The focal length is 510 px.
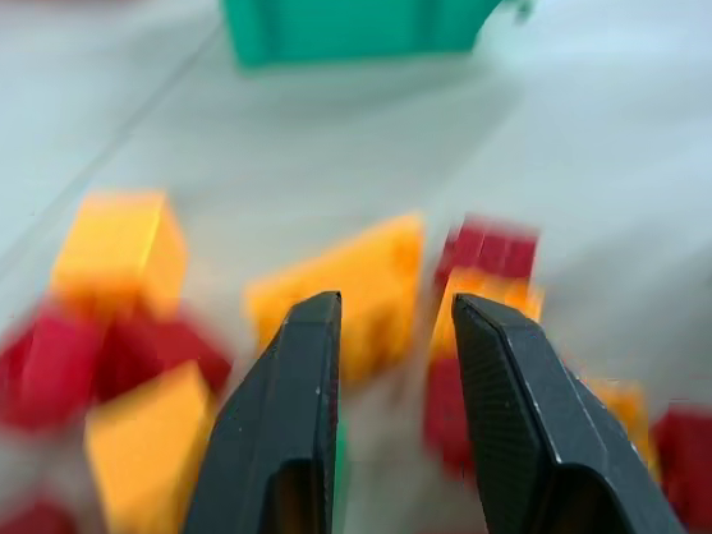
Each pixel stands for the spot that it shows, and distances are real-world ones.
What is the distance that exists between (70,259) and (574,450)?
0.560 ft

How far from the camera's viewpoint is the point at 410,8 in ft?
0.920

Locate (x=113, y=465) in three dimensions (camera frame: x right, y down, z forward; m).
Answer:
(-0.059, 0.048, 0.120)

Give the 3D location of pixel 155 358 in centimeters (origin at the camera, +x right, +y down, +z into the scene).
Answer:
(-6.0, 2.8, 15.1)

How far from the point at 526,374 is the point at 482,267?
11.2 centimetres

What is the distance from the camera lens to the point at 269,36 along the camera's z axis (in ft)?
0.979

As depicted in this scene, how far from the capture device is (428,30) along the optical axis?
0.289 metres

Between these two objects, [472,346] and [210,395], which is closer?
[472,346]

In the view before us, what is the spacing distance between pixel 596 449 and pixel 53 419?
15.4 cm

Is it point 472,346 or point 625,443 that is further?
point 472,346

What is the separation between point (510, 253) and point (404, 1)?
0.175 m

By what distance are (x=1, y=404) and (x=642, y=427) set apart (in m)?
0.182

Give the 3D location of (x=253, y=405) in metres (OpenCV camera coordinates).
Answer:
(-0.013, 0.018, 0.065)

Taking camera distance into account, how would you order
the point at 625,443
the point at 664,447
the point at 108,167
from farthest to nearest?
the point at 108,167, the point at 664,447, the point at 625,443

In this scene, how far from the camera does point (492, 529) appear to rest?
71 mm

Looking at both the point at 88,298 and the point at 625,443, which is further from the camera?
the point at 88,298

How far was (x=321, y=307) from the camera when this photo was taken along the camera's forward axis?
0.083 m

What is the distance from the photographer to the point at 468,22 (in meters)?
0.285

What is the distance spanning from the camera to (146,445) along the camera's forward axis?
124mm

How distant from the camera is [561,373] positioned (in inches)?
2.63

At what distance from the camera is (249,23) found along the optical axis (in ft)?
0.957

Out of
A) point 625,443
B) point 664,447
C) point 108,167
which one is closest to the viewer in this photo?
point 625,443
